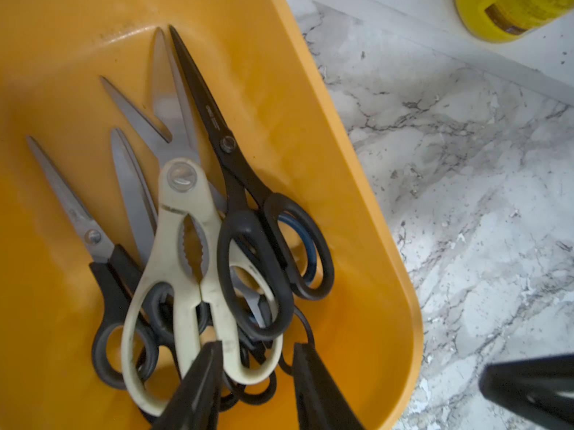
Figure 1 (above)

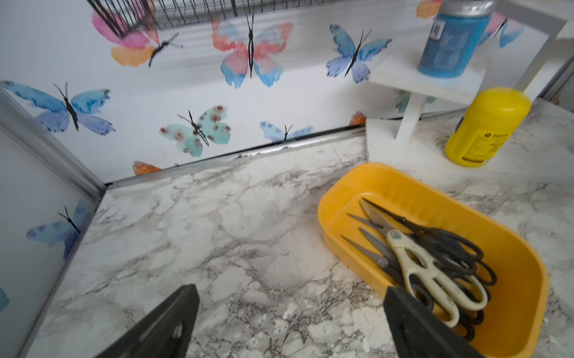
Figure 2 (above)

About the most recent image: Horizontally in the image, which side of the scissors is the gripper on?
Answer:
left
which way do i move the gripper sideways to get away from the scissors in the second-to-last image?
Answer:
right
